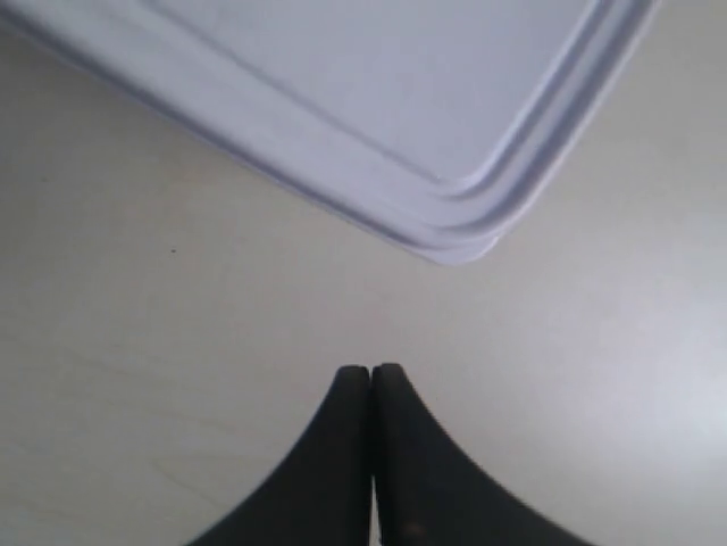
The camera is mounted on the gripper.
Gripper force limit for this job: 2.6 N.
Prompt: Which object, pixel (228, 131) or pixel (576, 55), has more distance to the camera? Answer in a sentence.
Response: I think pixel (576, 55).

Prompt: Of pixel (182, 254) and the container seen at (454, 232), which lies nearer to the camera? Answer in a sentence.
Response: That's the container seen at (454, 232).

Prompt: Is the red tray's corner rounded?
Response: It's rounded, but pale white-lavender, not red.

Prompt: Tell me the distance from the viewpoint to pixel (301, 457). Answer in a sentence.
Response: The depth is 8.1 cm.

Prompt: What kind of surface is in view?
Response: It is a smooth, plain, beige-grey surface with a few small marks.

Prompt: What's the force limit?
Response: 2.6 N

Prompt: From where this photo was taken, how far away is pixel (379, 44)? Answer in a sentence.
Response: I'd estimate 12.0 cm.

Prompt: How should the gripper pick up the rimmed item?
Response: Grip it gently by its raised rim and keep it level while lifting.

